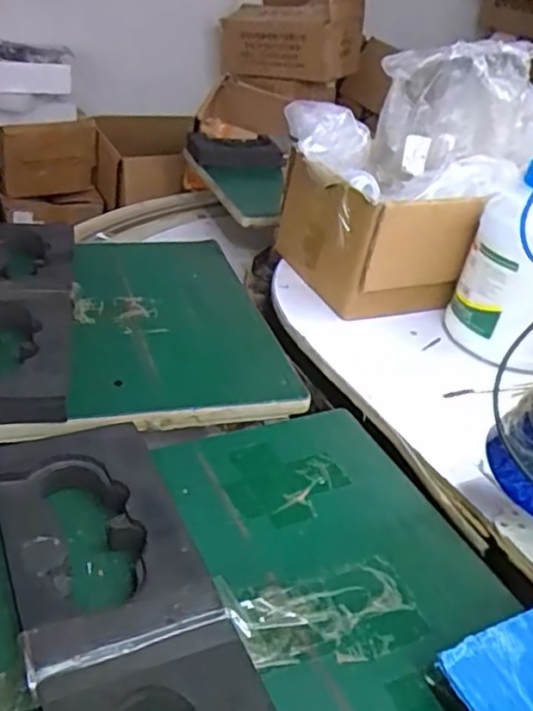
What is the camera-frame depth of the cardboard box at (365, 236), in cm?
83.8
